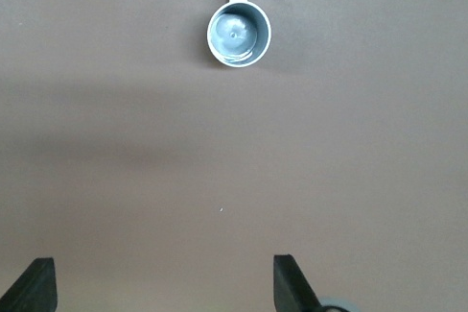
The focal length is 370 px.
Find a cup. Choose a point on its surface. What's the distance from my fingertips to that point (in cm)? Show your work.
Where the fingertips would meet: pixel (165, 261), depth ≈ 16.4 cm
Cup: pixel (240, 28), depth ≈ 56.4 cm
Forward = object depth - fingertip depth = 56.4 - 16.4 = 40.0 cm
Right of the fingertips ≈ 8.7 cm
Down from the fingertips ≈ -20.9 cm
Distance = sqrt(forward^2 + right^2 + down^2) = sqrt(40.0^2 + 8.7^2 + (-20.9)^2) = 46.0 cm
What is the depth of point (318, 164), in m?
0.609
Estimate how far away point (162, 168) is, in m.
0.621
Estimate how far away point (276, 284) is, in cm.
14.4
